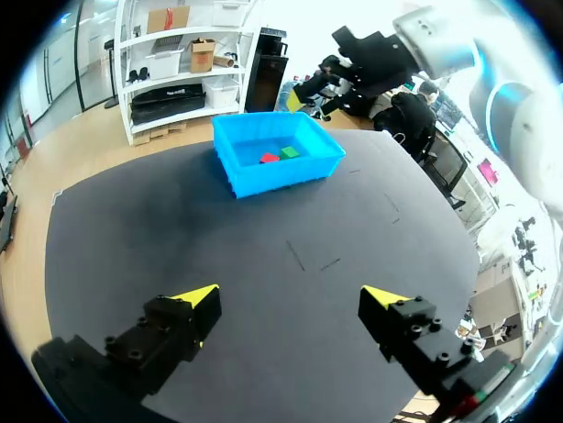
[request] How far is the surface at x=415, y=80 from me, looking through this camera, in millimetres? Digits only.
[reply] 1885
[request] Please report how much more distance separates the camera from the surface at x=149, y=151 than from the surface at x=322, y=68. (in millimetres) Digits only.
[reply] 1108
[request] Along the viewing direction, how far away is the surface at x=322, y=124, in millimetres? Digits only.
[reply] 2118
[request] I'm trying to figure out how much farther back the surface at x=303, y=113 is than the surface at x=135, y=232. Any idea, in millimetres? Digits only.
[reply] 182
[request] How far would I have to move to get from the surface at x=322, y=68 to the surface at x=366, y=275 in a straight line, in millimetres? Digits only.
[reply] 317
